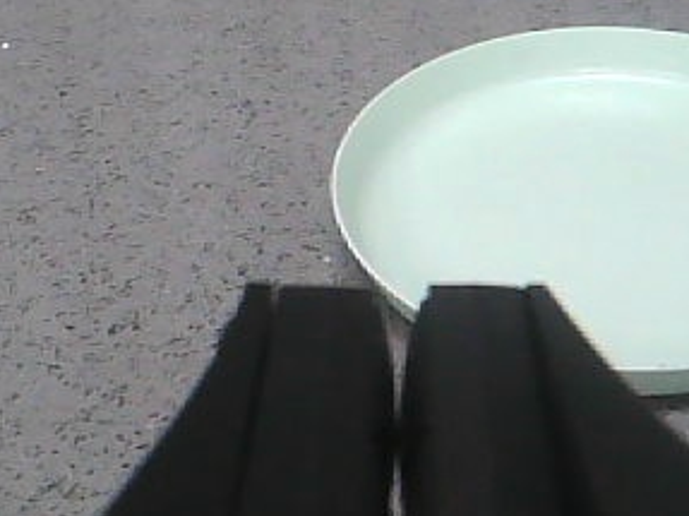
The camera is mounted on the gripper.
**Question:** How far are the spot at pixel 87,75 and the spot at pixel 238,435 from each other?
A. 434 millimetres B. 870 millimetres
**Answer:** A.

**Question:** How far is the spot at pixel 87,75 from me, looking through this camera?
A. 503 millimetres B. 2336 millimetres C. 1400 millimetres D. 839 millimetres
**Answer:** A.

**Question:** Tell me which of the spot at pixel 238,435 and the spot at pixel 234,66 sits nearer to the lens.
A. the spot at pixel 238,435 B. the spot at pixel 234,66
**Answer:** A.

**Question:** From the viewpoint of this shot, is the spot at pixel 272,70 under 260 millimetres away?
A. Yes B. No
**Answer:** B.

